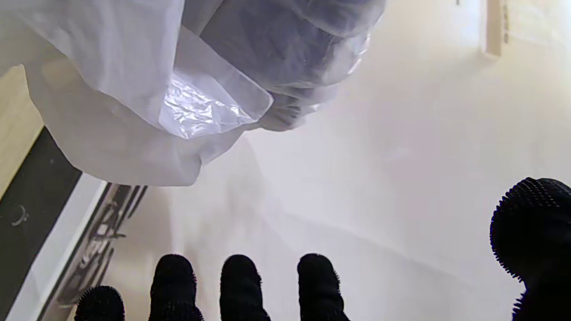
**Question:** Of the surface at (x=73, y=258) and the surface at (x=534, y=120), which one is farther from the camera?
1. the surface at (x=73, y=258)
2. the surface at (x=534, y=120)
**Answer:** 2. the surface at (x=534, y=120)

**Question:** How far is it from the surface at (x=73, y=258) over to the surface at (x=523, y=67)?
1. 0.638 m
2. 0.083 m
3. 0.163 m
4. 0.323 m
**Answer:** 1. 0.638 m

**Question:** what is distance of the surface at (x=122, y=196) to the camera
1. 0.042 m
2. 0.088 m
3. 0.379 m
4. 0.183 m
**Answer:** 3. 0.379 m

**Question:** 0.3 m: is the surface at (x=546, y=28) farther than that from the camera?
1. Yes
2. No
**Answer:** 1. Yes

**Question:** How far does the surface at (x=523, y=67) lie from the point of view of this shot?
1. 0.077 m
2. 0.271 m
3. 0.509 m
4. 0.144 m
**Answer:** 3. 0.509 m

**Question:** Is the surface at (x=443, y=96) nearer than 0.4 m to the camera or not?
1. Yes
2. No
**Answer:** 2. No

